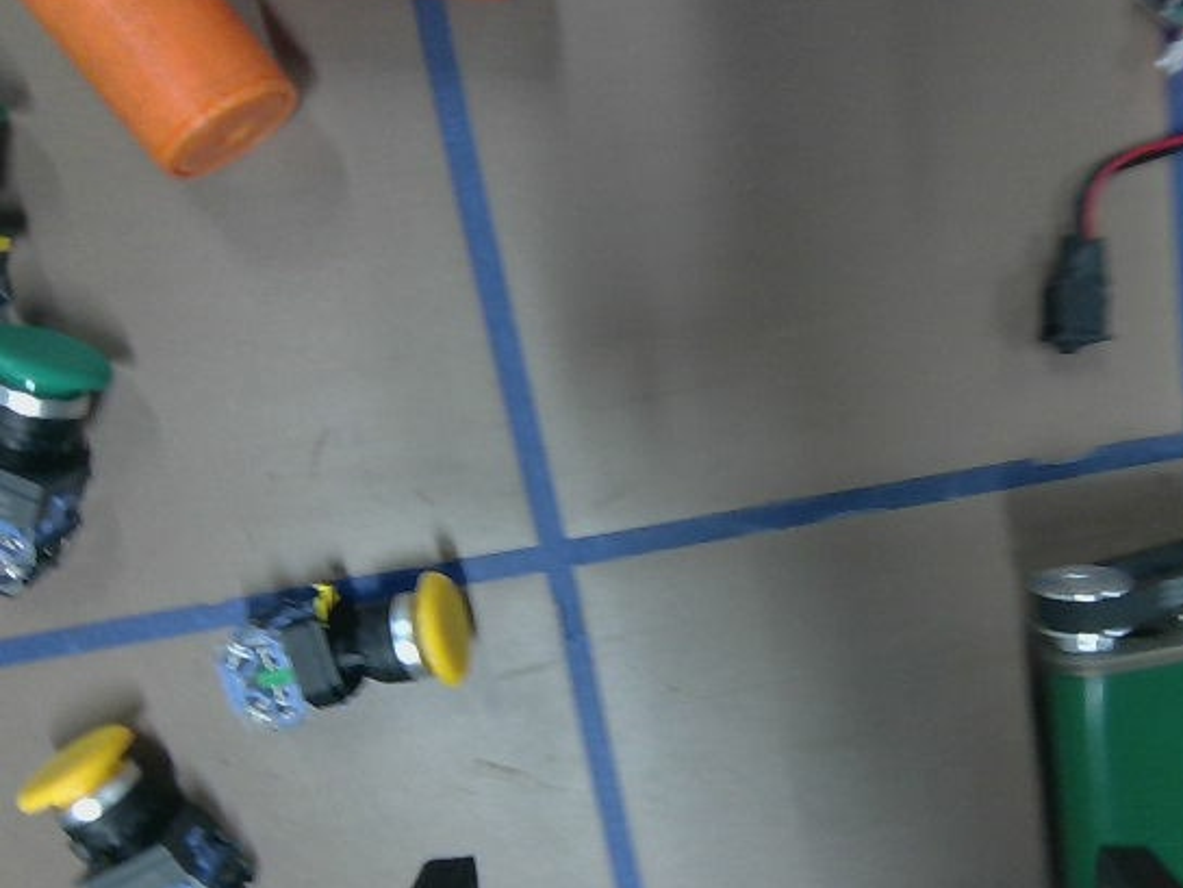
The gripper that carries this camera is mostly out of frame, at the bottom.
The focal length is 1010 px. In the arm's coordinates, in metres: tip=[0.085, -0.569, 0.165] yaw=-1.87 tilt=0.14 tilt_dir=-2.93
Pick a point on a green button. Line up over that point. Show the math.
Green button: at (46, 363)
Spot straight below the gripper: (700, 552)
Error right in the picture ~ -0.190 m
Error up in the picture ~ 0.072 m
Picture right, in the arm's axes = (cos(yaw), sin(yaw)) = (cos(-1.87), sin(-1.87)) = (-0.295, -0.956)
Picture up, in the arm's axes = (-sin(yaw), cos(yaw)) = (0.956, -0.295)
Move = error right * picture right + error up * picture up = -0.190 * (-0.295, -0.956) + 0.072 * (0.956, -0.295) = (0.125, 0.160) m
Goal = tip + move = (0.085, -0.569) + (0.125, 0.160) = (0.210, -0.409) m
Distance to move = sqrt(0.125**2 + 0.160**2) = 0.203 m
Lined up already (within 0.02 m)? 0.203 >= 0.02, so no
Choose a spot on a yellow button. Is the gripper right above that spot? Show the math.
Yellow button: at (90, 760)
Spot straight below the gripper: (700, 552)
Error right in the picture ~ -0.203 m
Error up in the picture ~ -0.057 m
Picture right, in the arm's axes = (cos(yaw), sin(yaw)) = (cos(-1.87), sin(-1.87)) = (-0.295, -0.956)
Picture up, in the arm's axes = (-sin(yaw), cos(yaw)) = (0.956, -0.295)
Move = error right * picture right + error up * picture up = -0.203 * (-0.295, -0.956) + (-0.057) * (0.956, -0.295) = (0.005, 0.211) m
Goal = tip + move = (0.085, -0.569) + (0.005, 0.211) = (0.090, -0.358) m
Distance to move = sqrt(0.005**2 + 0.211**2) = 0.211 m
Lined up (within 0.02 m)? 0.211 >= 0.02, so no
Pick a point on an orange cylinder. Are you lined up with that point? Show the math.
Orange cylinder: at (170, 55)
Spot straight below the gripper: (700, 552)
Error right in the picture ~ -0.138 m
Error up in the picture ~ 0.152 m
Picture right, in the arm's axes = (cos(yaw), sin(yaw)) = (cos(-1.87), sin(-1.87)) = (-0.295, -0.956)
Picture up, in the arm's axes = (-sin(yaw), cos(yaw)) = (0.956, -0.295)
Move = error right * picture right + error up * picture up = -0.138 * (-0.295, -0.956) + 0.152 * (0.956, -0.295) = (0.186, 0.087) m
Goal = tip + move = (0.085, -0.569) + (0.186, 0.087) = (0.271, -0.482) m
Distance to move = sqrt(0.186**2 + 0.087**2) = 0.205 m
Lined up (within 0.02 m)? 0.205 >= 0.02, so no
